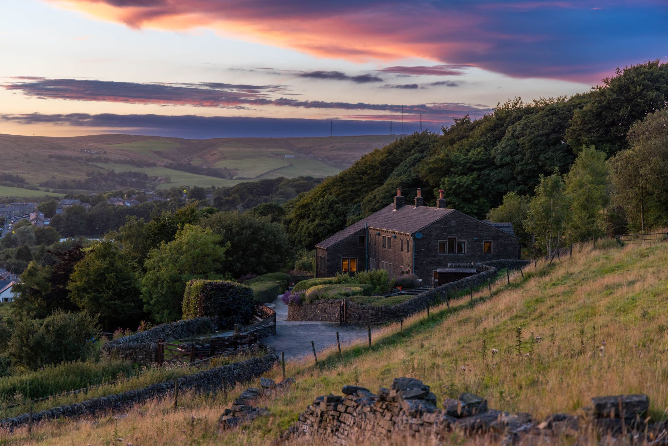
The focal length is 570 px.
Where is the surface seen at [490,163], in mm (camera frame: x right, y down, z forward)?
(21399, -8125, 77875)

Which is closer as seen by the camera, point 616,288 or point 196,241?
point 616,288

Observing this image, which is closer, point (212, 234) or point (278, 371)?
point (278, 371)

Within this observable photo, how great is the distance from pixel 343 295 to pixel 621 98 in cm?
4913

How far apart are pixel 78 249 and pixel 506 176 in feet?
168

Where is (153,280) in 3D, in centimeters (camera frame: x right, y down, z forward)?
(-1477, 465, 4641)

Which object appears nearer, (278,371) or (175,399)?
(175,399)

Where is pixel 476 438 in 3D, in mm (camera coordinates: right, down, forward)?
(1876, 2823, 7465)

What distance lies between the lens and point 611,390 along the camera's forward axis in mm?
8766

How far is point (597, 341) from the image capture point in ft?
45.4

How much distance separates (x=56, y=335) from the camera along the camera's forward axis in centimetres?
2356

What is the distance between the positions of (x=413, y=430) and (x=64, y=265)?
2062 inches

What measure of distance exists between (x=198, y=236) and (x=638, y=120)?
4578 centimetres

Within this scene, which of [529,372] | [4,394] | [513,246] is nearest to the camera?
[529,372]

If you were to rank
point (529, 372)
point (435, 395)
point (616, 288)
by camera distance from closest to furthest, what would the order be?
point (435, 395)
point (529, 372)
point (616, 288)

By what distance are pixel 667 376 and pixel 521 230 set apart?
47.4m

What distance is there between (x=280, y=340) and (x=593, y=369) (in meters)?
19.6

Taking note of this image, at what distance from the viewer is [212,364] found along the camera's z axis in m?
21.5

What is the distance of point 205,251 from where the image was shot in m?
48.4

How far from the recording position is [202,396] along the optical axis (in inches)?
675

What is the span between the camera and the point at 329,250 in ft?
179

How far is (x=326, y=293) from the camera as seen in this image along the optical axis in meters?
36.4

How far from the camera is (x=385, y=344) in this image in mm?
23141
